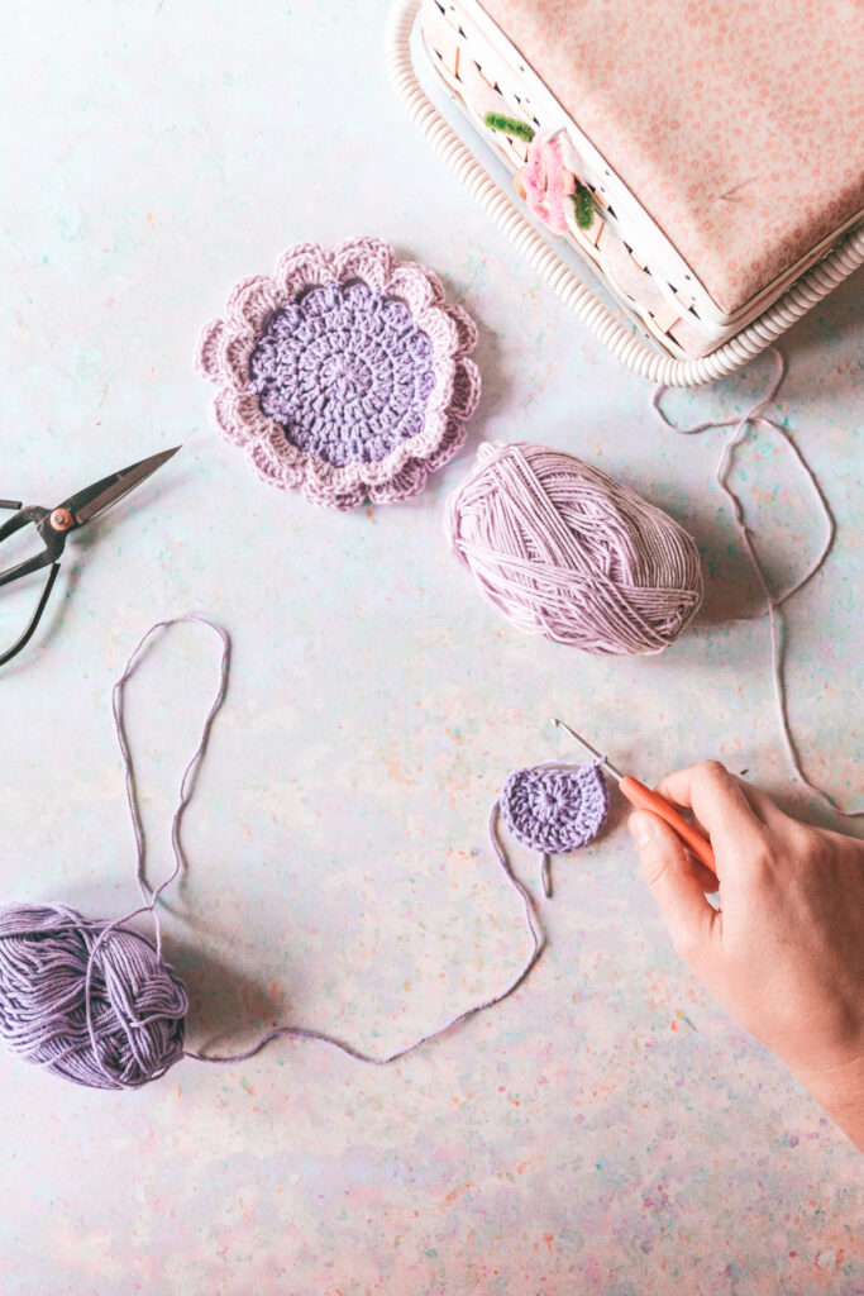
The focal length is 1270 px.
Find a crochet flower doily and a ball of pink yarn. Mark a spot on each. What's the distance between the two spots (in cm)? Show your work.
Crochet flower doily: pixel (342, 373), depth ≈ 57.3 cm
Ball of pink yarn: pixel (574, 551), depth ≈ 53.4 cm
Gap in the image plane ≈ 13.0 cm
Depth gap = 57.3 - 53.4 = 3.9 cm
Total distance = √(gap in the image plane² + depth gap²) = √(13.0² + 3.9²) = 13.6 cm
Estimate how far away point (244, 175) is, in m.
0.58
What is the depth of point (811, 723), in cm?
59.1
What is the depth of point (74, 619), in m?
0.59
